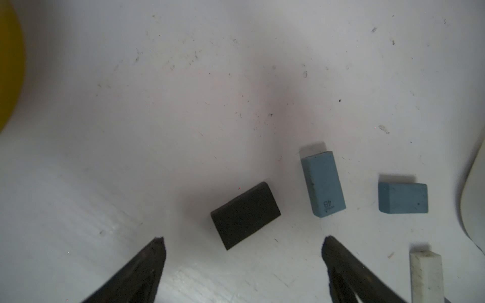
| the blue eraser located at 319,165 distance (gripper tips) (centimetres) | 8.0 |
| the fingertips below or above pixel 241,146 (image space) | below |
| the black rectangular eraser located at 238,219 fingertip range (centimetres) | 2.2 |
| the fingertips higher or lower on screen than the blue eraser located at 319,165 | lower |
